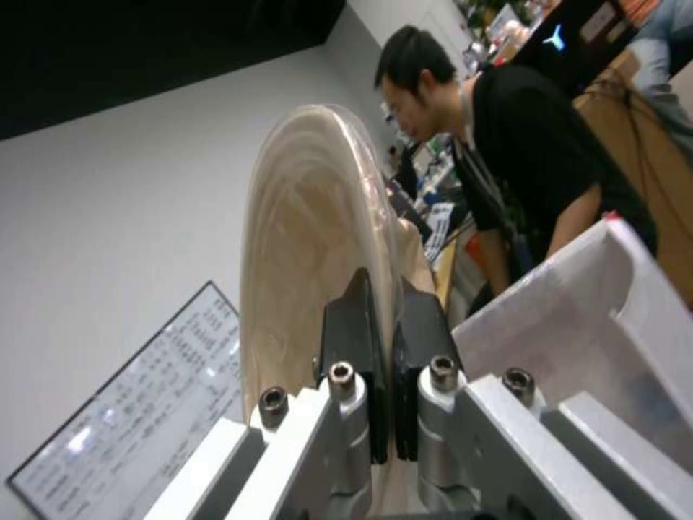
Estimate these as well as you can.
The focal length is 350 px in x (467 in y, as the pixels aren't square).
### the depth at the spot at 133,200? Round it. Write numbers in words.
nine feet

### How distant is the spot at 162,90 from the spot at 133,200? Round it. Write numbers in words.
three feet

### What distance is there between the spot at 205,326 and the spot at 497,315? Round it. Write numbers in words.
nine feet

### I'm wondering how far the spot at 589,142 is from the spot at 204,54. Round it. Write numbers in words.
thirteen feet

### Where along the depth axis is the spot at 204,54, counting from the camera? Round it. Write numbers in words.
twelve feet

